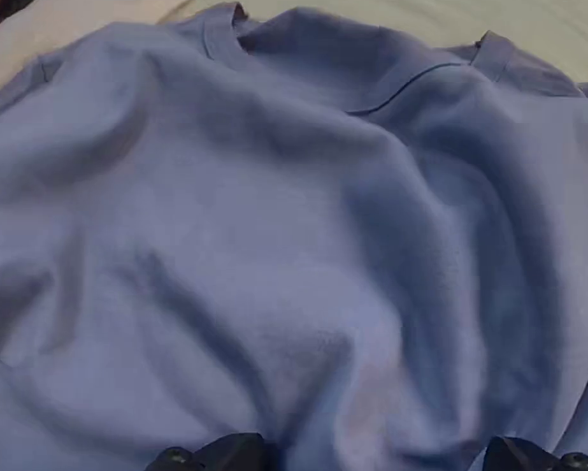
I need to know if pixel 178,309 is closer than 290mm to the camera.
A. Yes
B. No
A
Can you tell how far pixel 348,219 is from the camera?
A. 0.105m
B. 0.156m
B
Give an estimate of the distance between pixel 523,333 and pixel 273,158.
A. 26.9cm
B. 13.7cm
B
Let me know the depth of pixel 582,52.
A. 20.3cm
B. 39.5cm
A
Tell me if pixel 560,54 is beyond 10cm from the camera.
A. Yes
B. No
A
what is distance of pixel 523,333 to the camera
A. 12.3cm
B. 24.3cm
A
